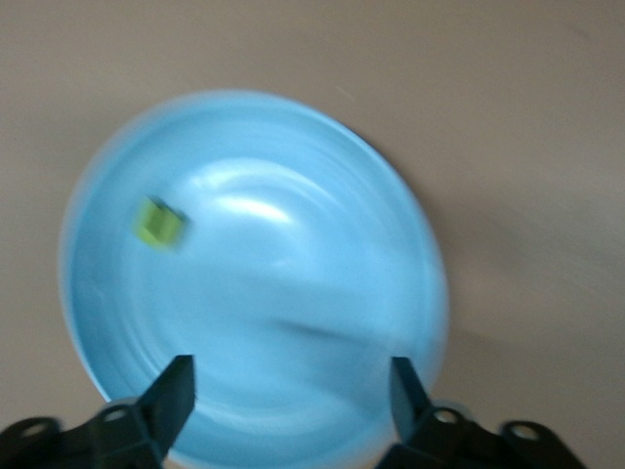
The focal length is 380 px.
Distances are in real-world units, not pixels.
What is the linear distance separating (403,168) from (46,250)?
225 millimetres

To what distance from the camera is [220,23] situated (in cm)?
20.2

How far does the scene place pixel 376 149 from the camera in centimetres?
19.6

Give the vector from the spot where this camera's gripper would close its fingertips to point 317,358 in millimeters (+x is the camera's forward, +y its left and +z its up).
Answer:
(43, -12, -3)

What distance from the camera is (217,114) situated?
0.616 ft

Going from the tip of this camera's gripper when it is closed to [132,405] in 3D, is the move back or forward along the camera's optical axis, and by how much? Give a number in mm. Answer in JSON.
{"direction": "back", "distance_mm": 49}

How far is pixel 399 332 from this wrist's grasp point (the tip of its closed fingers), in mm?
60

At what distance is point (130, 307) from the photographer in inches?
8.71

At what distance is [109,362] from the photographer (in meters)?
0.217

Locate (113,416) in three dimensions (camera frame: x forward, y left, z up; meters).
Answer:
(0.106, 0.057, -0.050)

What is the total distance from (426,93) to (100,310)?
0.215 metres

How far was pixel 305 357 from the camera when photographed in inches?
8.23

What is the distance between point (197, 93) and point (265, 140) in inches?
2.07

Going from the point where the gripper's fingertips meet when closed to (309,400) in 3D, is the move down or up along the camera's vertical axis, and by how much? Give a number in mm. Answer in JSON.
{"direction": "down", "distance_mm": 27}

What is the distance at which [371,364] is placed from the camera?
19.8cm

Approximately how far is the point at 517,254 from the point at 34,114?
28.7 centimetres

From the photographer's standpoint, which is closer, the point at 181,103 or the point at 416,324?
the point at 416,324

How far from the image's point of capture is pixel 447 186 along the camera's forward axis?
0.192m

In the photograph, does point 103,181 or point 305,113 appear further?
point 103,181

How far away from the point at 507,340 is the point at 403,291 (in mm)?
64

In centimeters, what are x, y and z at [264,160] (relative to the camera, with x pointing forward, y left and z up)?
(19.8, 2.7, 4.1)

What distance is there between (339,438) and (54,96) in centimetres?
25.5

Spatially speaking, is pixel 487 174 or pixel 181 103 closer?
pixel 487 174

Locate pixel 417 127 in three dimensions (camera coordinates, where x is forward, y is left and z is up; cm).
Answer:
(19.1, -5.2, 5.6)

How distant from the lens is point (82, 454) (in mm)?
100
